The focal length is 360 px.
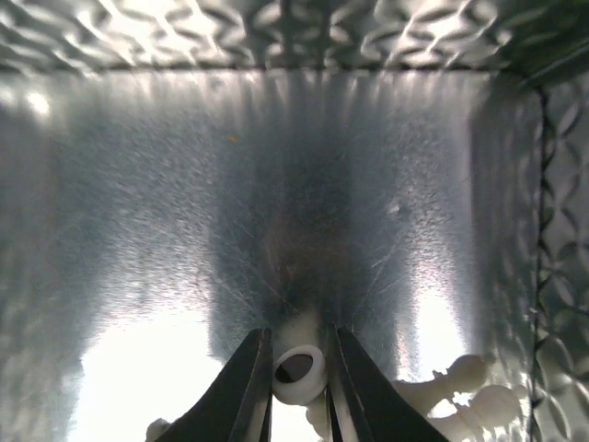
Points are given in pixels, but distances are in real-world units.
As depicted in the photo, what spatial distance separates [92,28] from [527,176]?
0.389 ft

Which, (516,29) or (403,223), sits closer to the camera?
(516,29)

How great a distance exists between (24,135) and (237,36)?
0.234ft

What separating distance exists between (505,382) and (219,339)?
0.283 feet

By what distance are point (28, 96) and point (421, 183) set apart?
11.7cm

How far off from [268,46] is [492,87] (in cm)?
6.5

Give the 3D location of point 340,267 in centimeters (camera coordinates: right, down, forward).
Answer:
(1.4, 1.4, 10.5)

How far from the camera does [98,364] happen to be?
107mm

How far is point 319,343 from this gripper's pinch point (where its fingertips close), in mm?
13

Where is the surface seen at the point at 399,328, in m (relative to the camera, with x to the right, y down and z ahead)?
(0.032, 0.032, 0.106)

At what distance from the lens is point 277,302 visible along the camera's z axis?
4.16 inches

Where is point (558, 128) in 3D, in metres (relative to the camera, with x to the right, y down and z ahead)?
(0.071, -0.025, 0.095)

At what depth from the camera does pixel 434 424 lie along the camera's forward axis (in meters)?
0.10

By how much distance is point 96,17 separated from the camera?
74 mm

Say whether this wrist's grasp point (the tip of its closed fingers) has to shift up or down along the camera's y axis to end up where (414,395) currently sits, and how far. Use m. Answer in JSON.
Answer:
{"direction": "down", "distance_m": 0.018}

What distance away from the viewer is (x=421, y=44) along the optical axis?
0.09 metres

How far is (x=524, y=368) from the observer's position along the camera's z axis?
0.345 ft

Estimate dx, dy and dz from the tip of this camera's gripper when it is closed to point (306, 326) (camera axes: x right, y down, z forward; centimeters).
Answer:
(0.2, -0.3, 1.1)

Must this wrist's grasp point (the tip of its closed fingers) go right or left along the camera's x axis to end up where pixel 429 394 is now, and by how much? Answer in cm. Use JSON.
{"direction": "right", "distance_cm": 3.9}

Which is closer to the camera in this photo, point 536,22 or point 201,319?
point 536,22

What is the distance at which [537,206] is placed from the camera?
4.04 inches

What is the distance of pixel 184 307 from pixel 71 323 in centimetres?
3.5

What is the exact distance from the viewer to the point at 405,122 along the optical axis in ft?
0.34

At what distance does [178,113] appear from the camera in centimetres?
10.3
